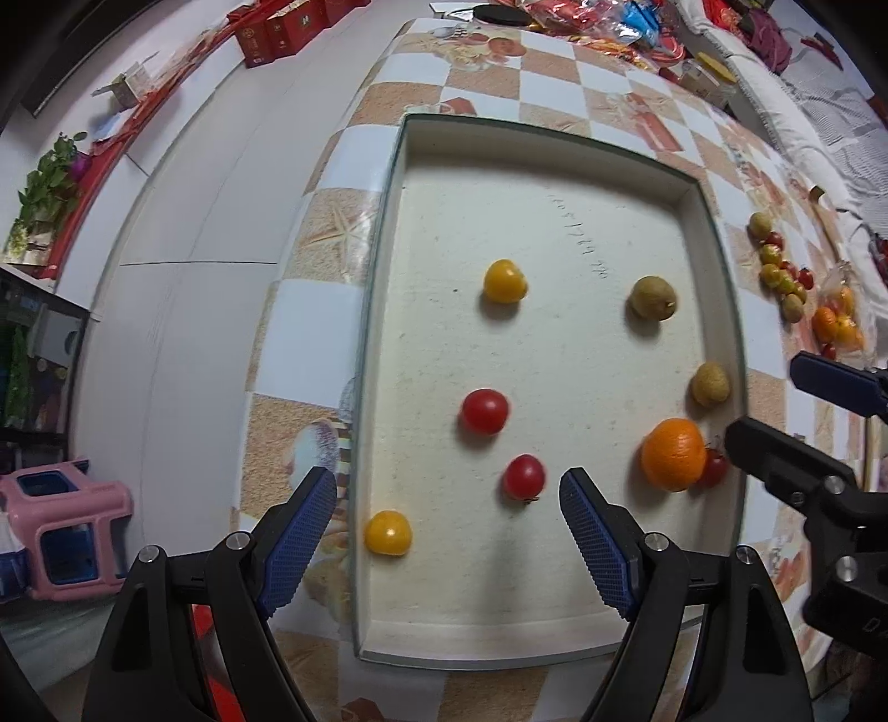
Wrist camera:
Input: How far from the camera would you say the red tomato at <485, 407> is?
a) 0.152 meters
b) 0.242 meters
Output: a
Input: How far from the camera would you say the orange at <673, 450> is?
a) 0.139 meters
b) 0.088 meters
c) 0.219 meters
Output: a
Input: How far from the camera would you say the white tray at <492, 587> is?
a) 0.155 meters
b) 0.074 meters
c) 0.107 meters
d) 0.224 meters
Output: a
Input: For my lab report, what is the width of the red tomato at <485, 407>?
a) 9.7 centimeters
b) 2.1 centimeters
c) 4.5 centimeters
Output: b
